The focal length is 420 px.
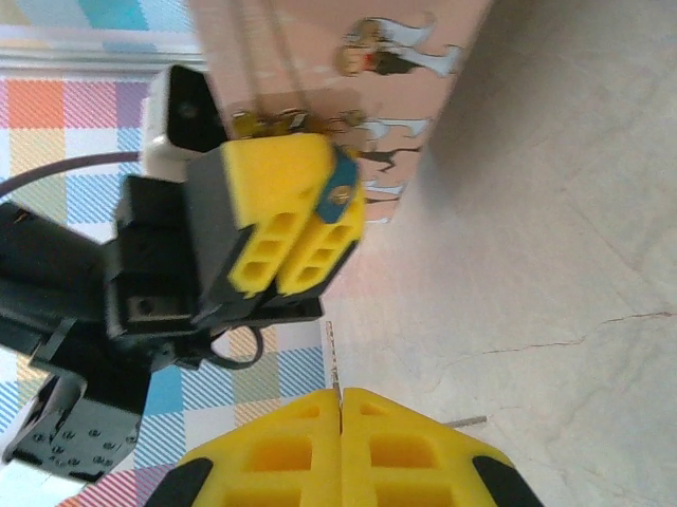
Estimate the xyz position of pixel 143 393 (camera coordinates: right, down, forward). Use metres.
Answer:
(-0.117, 0.085, 0.254)

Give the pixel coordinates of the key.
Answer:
(335, 363)

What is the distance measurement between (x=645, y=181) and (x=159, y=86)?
0.660ft

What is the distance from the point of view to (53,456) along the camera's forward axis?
9.74 inches

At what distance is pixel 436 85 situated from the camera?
0.145 m

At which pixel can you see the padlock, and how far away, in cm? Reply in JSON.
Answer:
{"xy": [343, 192], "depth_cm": 14.9}

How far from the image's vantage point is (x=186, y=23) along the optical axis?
0.684 meters

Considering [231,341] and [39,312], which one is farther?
[231,341]

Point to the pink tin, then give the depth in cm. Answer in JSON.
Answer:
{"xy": [318, 63], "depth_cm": 13.3}

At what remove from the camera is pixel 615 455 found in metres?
0.148

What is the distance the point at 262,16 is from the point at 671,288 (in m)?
0.145

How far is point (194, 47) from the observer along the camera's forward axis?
0.750 meters

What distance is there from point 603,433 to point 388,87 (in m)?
0.149

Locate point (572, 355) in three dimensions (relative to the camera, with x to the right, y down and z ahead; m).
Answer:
(0.095, 0.040, 0.164)

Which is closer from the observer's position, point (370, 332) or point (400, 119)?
point (400, 119)

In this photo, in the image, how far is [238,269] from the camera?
151 millimetres

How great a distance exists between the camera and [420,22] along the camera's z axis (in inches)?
4.73

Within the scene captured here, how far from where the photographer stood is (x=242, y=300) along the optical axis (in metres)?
0.166

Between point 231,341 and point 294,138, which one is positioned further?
point 231,341

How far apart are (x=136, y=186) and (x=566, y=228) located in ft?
0.579
